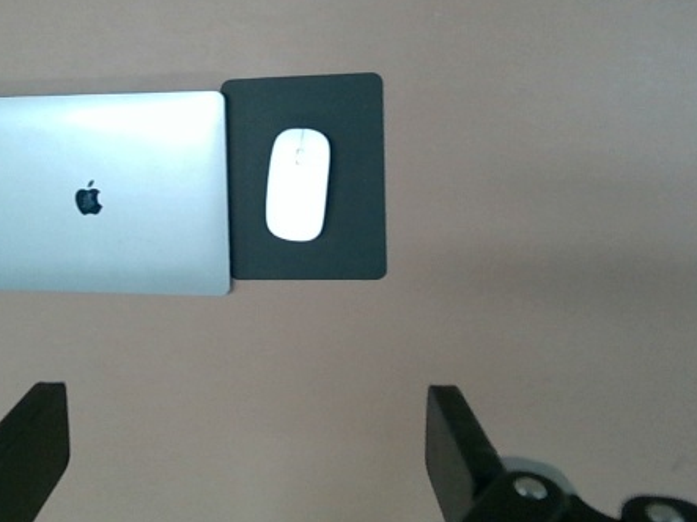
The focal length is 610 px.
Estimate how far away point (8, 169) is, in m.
0.655
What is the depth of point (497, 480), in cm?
10.6
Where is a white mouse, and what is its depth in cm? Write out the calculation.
Position in the image: (299, 159)
Endpoints: (291, 241), (303, 128)
Apparent span = sqrt((303 - 291)^2 + (241 - 128)^2) = 114 px
Physical span ≈ 11.4 cm
Distance = focal length * physical span / apparent span = 610 * 11.4 / 114 = 61.0 cm
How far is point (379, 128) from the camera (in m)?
0.605
